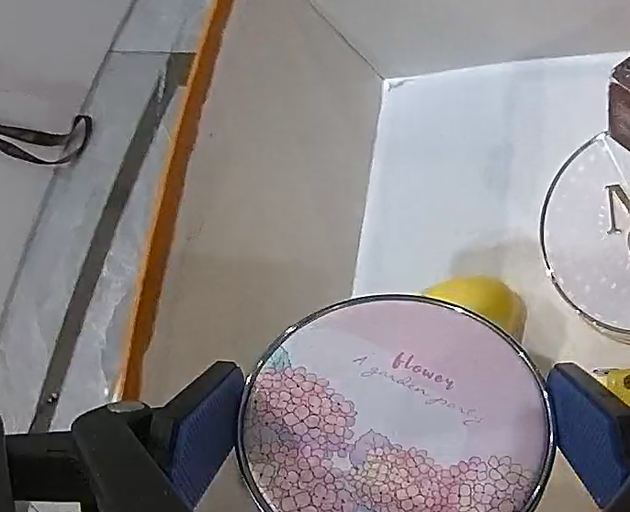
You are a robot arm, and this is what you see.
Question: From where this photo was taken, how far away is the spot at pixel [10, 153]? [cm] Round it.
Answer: 111 cm.

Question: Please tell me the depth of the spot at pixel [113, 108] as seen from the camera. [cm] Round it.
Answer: 116 cm.

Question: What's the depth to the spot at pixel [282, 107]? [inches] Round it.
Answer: 10 in.

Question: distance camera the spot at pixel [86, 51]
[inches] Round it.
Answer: 46 in.

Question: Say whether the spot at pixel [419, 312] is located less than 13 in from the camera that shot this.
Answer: Yes.

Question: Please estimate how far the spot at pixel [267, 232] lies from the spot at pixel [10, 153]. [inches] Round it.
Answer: 41 in.

